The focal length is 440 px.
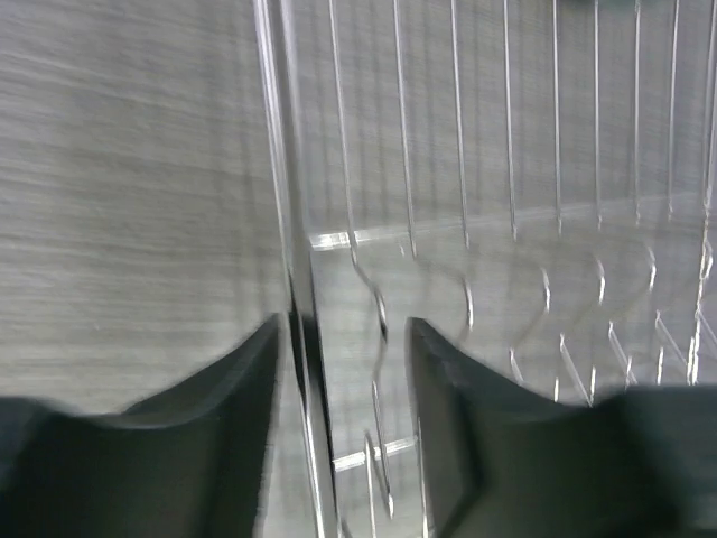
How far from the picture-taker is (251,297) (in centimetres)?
21.1

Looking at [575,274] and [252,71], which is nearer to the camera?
[252,71]

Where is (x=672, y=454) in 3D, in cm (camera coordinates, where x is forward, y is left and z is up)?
(3.4, -2.4, -1.4)

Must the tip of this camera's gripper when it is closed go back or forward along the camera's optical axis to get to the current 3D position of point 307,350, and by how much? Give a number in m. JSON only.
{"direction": "forward", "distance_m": 0.076}

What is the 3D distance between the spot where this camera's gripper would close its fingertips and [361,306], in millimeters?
83

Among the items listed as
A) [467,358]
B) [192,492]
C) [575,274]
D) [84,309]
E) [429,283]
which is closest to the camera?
[192,492]

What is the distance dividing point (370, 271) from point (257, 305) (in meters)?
0.06

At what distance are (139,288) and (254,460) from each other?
0.12 metres

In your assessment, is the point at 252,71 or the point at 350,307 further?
the point at 350,307

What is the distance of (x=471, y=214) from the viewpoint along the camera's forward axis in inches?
9.78

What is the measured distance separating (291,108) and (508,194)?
132 mm

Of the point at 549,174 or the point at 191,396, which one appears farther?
the point at 549,174

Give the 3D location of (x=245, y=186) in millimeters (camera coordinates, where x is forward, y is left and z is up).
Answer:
(202, 52, 39)

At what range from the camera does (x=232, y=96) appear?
194 millimetres

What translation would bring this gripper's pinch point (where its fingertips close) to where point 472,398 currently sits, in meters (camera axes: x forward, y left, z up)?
(-0.070, -0.024, -0.005)

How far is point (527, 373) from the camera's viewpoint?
0.28 metres

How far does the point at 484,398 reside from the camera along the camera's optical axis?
0.258 feet

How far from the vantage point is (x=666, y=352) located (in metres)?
0.33

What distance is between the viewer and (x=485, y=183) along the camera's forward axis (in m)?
0.25

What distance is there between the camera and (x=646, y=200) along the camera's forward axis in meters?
0.30

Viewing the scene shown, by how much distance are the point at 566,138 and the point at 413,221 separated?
0.11m

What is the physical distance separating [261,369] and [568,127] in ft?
0.80

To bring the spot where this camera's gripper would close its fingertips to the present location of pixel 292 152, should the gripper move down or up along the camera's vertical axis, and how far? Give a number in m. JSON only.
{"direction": "up", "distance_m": 0.074}

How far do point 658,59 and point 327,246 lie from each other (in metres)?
0.25

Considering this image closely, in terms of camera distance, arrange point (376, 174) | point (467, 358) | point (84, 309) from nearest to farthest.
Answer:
point (467, 358)
point (84, 309)
point (376, 174)

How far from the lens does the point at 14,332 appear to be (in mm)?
178

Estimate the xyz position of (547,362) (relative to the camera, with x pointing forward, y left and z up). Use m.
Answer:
(0.286, -0.123, -0.060)
